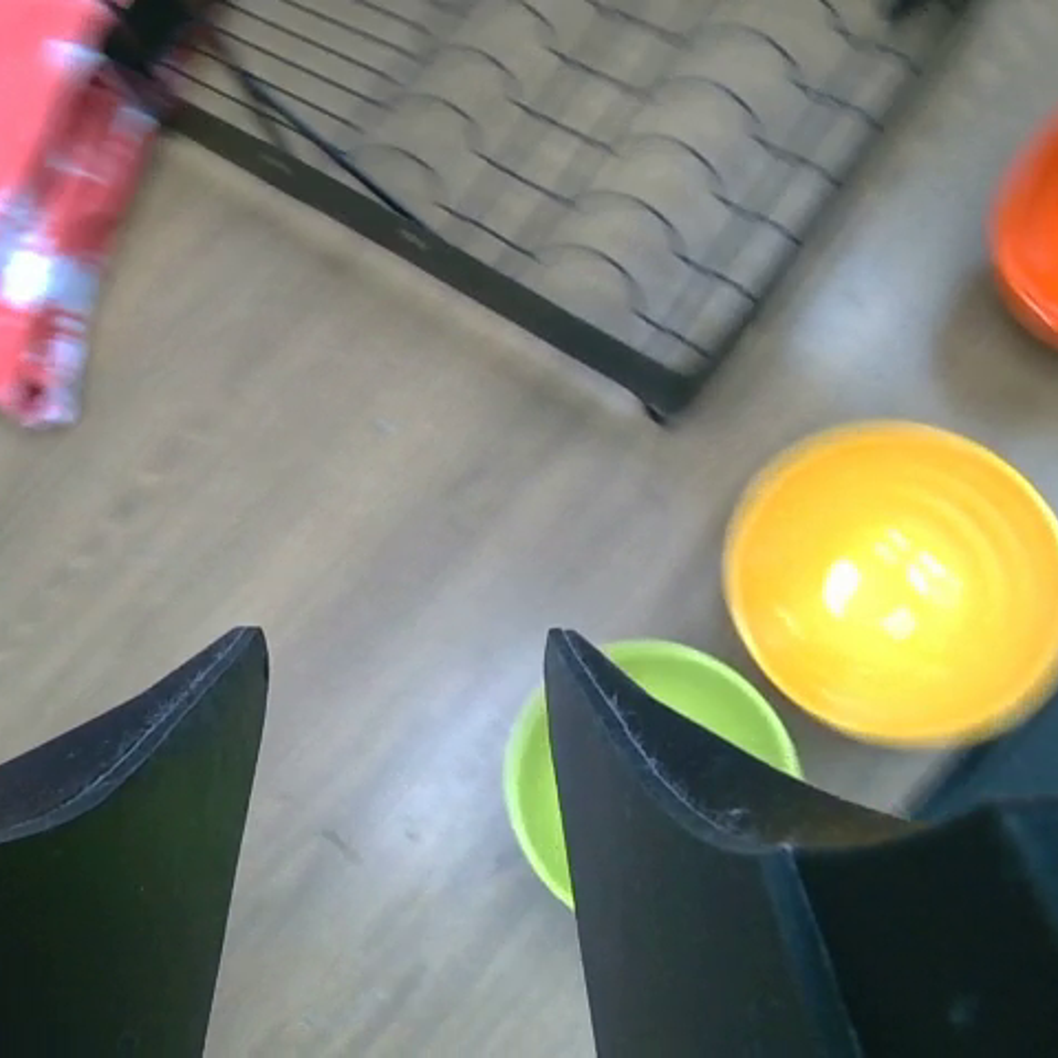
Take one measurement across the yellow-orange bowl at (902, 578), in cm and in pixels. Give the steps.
Physical size ≈ 12.9 cm
Opposite edges: (902, 422), (902, 743)
Apparent size = 743 - 422 = 321 px
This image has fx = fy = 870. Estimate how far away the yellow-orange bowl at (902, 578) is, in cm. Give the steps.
Distance = focal length × physical size / apparent size = 870 × 12.9 / 321 = 35.0 cm
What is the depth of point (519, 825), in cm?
35.0
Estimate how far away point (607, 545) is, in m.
0.42
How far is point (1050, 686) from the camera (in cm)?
35.9
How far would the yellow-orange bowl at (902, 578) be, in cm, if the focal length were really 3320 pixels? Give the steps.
Distance = focal length × physical size / apparent size = 3320 × 12.9 / 321 = 133.4 cm
